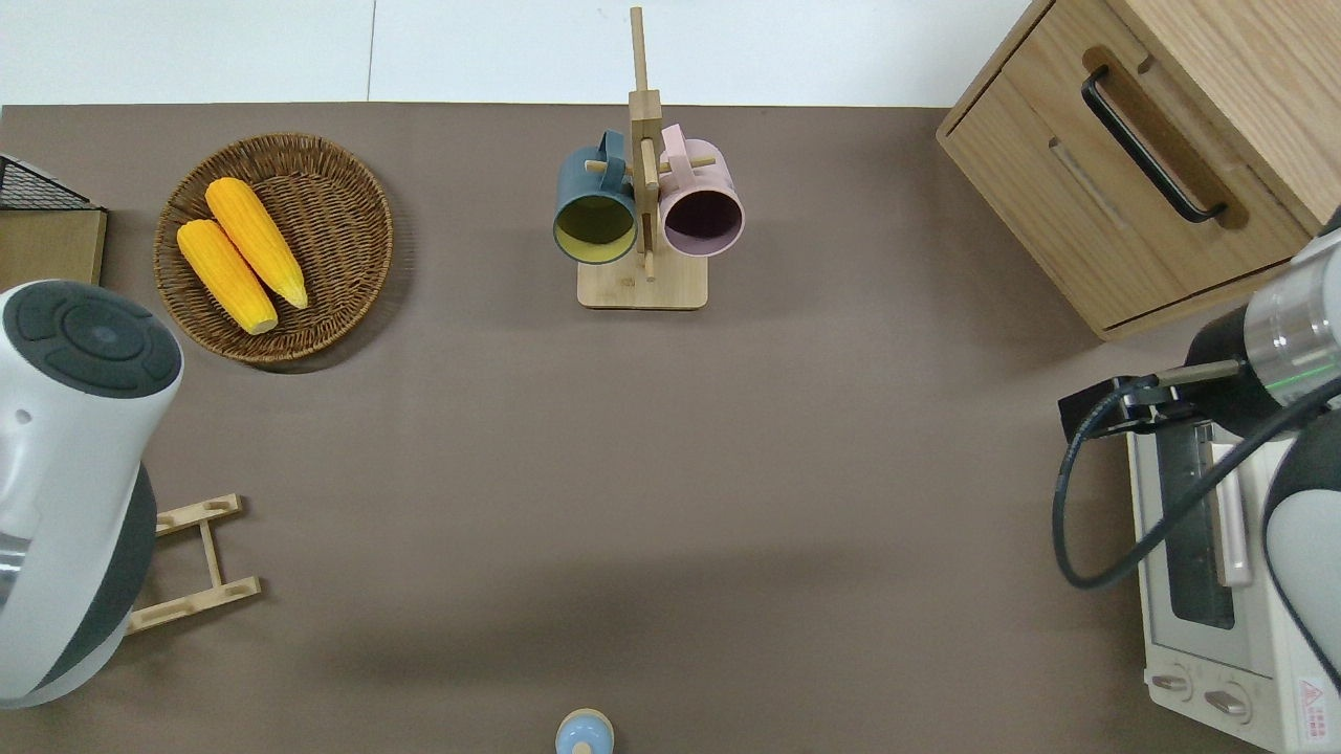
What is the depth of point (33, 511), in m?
0.29
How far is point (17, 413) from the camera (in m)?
0.30
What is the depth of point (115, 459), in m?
0.32
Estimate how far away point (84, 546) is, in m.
0.31
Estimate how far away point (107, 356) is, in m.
0.32
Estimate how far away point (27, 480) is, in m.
0.29
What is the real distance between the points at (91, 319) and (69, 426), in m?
0.05
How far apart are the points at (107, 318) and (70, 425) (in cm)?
5.5
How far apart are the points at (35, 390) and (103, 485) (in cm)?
4.8
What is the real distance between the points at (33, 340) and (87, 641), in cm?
13.0
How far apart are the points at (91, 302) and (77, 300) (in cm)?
0.6
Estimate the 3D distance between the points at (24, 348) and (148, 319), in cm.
5.6
